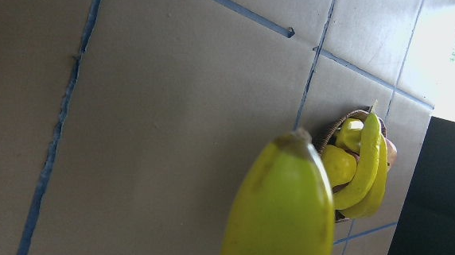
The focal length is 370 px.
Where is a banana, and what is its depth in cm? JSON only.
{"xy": [280, 228], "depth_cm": 12.2}
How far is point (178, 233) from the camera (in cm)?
48.7
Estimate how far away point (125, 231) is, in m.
0.42
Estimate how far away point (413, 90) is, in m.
1.03
